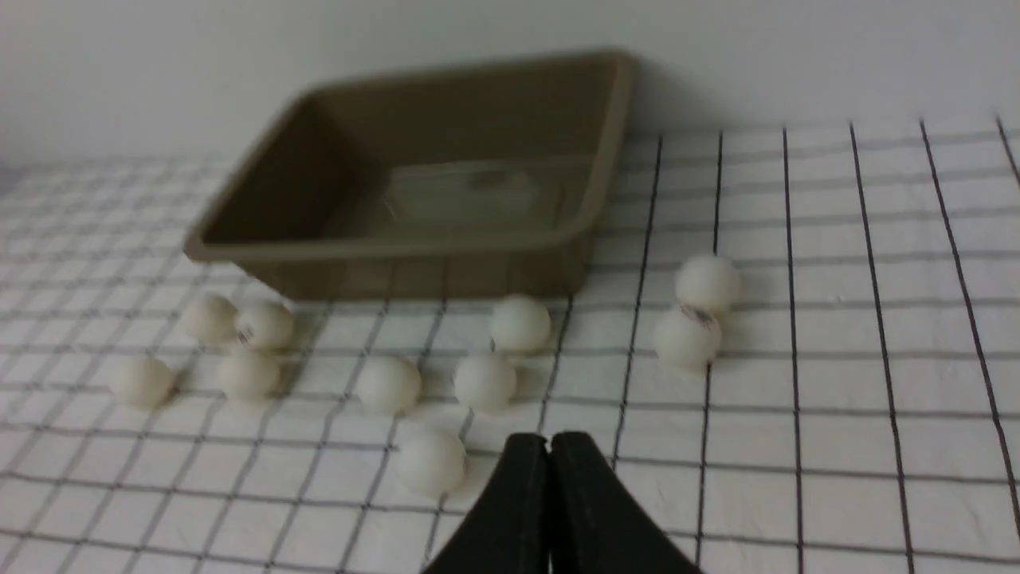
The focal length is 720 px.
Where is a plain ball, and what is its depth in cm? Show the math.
Location: (391, 377)
Edge pixels: (357, 385), (420, 385)
Span in pixels = 420 - 357 = 63 px
Actual span ≈ 4.4 cm
Distance = focal length × actual span / span in pixels = 720 × 4.4 / 63 = 50.3 cm
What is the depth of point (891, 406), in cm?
41.0
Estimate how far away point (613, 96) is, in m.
0.523
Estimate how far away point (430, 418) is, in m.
0.492
